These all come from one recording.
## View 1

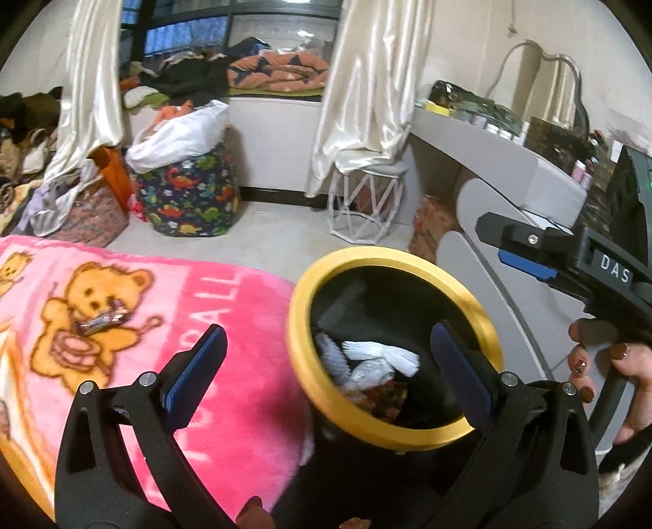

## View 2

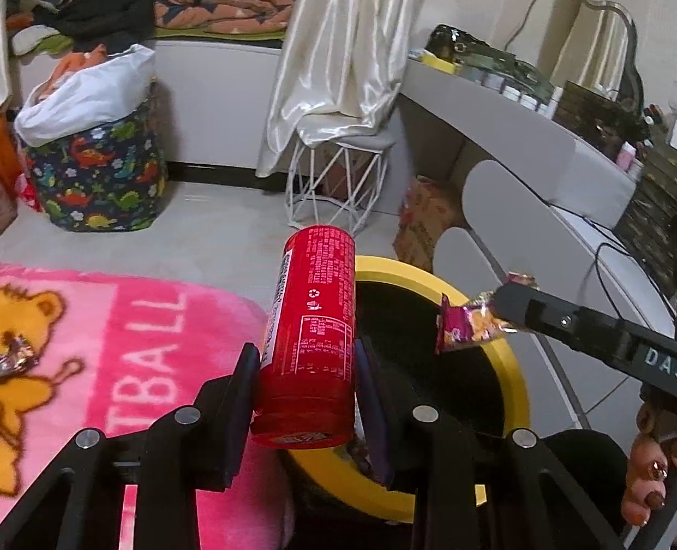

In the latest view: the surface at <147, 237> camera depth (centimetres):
104.2
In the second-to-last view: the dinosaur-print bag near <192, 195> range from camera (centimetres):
94.8
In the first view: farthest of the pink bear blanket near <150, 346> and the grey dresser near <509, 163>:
grey dresser
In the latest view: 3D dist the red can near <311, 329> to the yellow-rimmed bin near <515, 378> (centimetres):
29.6
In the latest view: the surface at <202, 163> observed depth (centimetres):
131.7
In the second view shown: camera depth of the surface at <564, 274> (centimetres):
49.3
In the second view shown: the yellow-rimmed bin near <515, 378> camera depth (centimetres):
30.8
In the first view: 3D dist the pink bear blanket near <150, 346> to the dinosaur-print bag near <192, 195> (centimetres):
90.8
